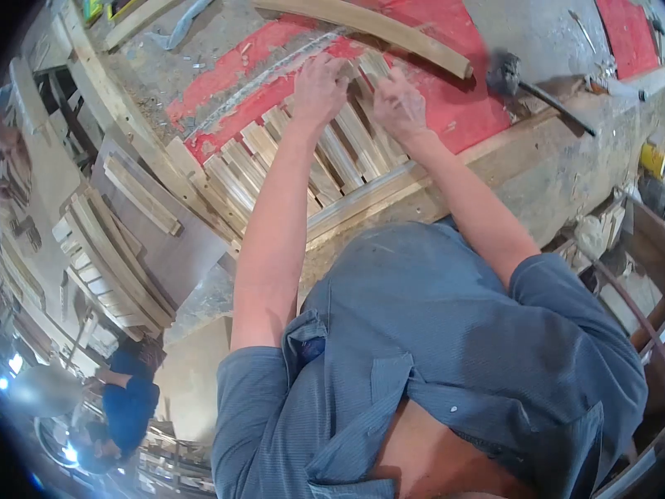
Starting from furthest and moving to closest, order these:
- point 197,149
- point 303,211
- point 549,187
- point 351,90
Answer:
point 549,187 → point 197,149 → point 351,90 → point 303,211

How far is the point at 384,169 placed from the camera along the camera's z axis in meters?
0.48

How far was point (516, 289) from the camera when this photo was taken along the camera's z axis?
0.824 feet

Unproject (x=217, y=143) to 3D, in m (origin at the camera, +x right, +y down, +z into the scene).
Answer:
(-0.230, -0.207, 0.438)

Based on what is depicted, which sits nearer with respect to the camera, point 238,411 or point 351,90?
point 238,411

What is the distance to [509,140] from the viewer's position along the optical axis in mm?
407

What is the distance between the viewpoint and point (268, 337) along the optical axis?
0.26 metres

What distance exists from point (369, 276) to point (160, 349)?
110.4cm

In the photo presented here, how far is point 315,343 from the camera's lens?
260 millimetres

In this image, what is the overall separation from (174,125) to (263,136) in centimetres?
20.2

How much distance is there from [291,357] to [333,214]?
33.1 centimetres

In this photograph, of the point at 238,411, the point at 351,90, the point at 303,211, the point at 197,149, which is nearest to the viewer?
the point at 238,411

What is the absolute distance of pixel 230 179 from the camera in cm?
47.4

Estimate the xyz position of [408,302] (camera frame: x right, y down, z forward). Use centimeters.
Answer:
(7.4, 5.3, 24.1)

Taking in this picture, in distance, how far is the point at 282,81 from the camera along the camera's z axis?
1.251 feet

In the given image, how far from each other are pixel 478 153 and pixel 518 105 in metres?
0.18

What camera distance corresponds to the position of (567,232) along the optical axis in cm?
163.7

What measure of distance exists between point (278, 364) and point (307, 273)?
34.9 cm

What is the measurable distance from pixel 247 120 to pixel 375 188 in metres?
0.29

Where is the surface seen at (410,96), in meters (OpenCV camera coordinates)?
(0.115, -0.234, 0.328)

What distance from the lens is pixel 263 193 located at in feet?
1.06

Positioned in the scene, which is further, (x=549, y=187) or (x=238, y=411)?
(x=549, y=187)
